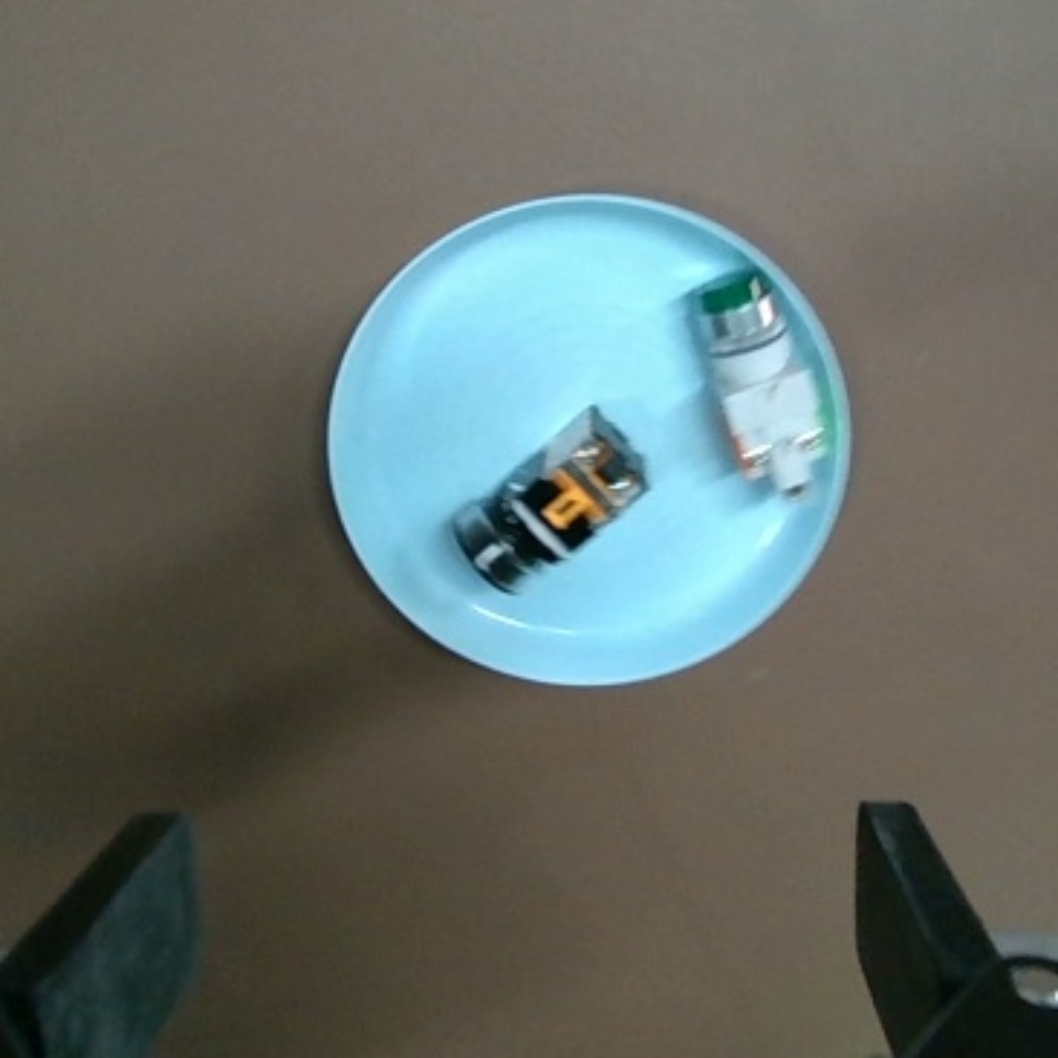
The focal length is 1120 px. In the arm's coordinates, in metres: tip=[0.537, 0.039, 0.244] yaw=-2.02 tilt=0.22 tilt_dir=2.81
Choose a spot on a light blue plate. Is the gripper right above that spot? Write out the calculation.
Light blue plate: pixel (547, 310)
Going straight down, the gripper lands at: (557, 371)
Gap right in the image ≈ -0.003 m
Gap up in the image ≈ 0.022 m
Image right, in the arm's axes = (cos(yaw), sin(yaw)) = (cos(-2.02), sin(-2.02)) = (-0.434, -0.901)
Image up, in the arm's axes = (-sin(yaw), cos(yaw)) = (0.901, -0.434)
Move = gap right · image right + gap up · image up = -0.003 · (-0.434, -0.901) + 0.022 · (0.901, -0.434) = (0.021, -0.007) m
Target = tip + move = (0.537, 0.039) + (0.021, -0.007) = (0.558, 0.032) m
Length of the move = √(0.021² + (-0.007)²) = 0.022 m
Lined up (within 0.02 m)? 0.022 ≥ 0.02, so no
